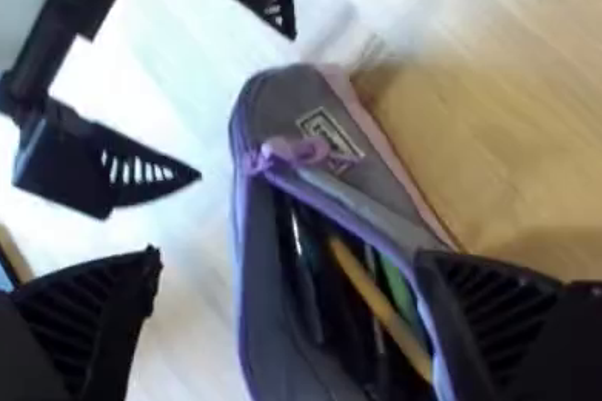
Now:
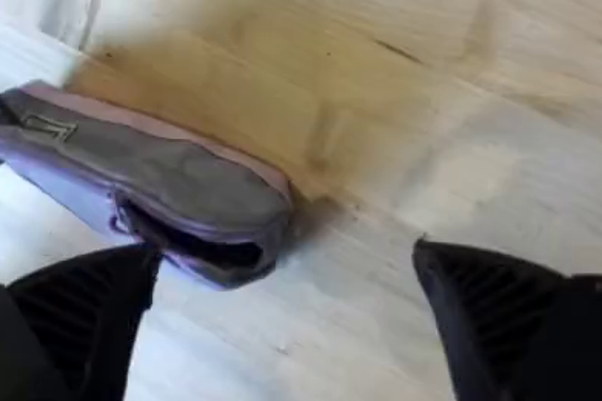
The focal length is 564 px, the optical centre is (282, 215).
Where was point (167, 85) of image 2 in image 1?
[420, 179]
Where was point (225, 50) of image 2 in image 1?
[509, 172]
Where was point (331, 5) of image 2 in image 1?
out of view
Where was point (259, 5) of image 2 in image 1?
[574, 141]
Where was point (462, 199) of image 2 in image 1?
out of view
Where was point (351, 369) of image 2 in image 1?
out of view
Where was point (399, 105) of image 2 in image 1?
out of view
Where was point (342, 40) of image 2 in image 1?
out of view
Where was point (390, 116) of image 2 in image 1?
out of view
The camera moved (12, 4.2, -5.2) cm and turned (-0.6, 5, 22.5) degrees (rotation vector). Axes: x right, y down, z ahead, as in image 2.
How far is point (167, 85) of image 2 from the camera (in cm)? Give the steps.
Same point in image 1: (420, 179)
Lens distortion: small
Corrected for the turn = (420, 179) rotated by (0.6, -5, -22.5) degrees = (345, 134)
Disparity in x = 345 - 167 = 178 px
Pixels from centre = 345 - 282 = 63 px
Depth = (focal length × move right - pixels from centre × move ahead) / disparity = (564 × 12 - 63 × (-5.2)) / 178 = (6768 - (-327.6)) / 178 = 7095.6 / 178 = 39.9 cm
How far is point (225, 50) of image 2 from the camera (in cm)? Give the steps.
Same point in image 1: (509, 172)
Lens distortion: small
Corrected for the turn = (509, 172) rotated by (0.6, -5, -22.5) degrees = (422, 95)
Disparity in x = 422 - 225 = 197 px
Pixels from centre = 422 - 282 = 140 px
Depth = (focal length × move right - pixels from centre × move ahead) / disparity = (564 × 12 - 140 × (-5.2)) / 197 = (6768 - (-728)) / 197 = 7496 / 197 = 38.1 cm
